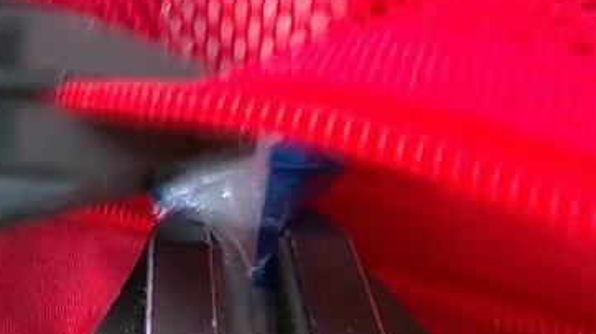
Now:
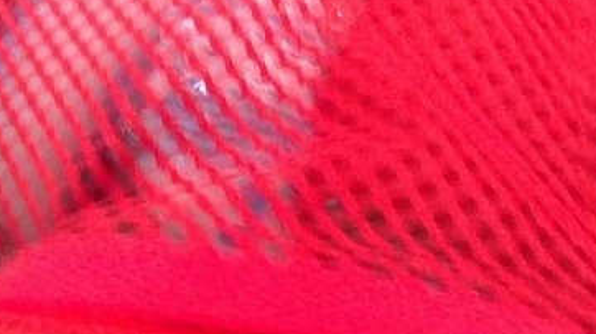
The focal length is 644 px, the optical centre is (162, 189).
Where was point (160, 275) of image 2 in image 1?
moved
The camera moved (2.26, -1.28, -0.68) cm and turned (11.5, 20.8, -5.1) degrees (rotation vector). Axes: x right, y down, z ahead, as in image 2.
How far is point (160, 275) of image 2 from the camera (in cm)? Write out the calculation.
In image 1: it moved, so can't triangulate
Depth by eye ≈ 6.1 cm
